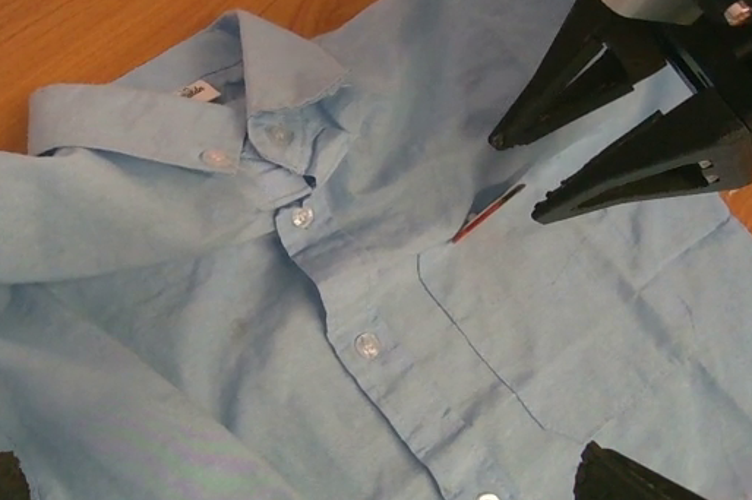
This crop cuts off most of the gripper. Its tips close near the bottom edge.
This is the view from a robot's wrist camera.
The shirt @ x=265, y=395 lies roughly 163 mm from the fingertips.
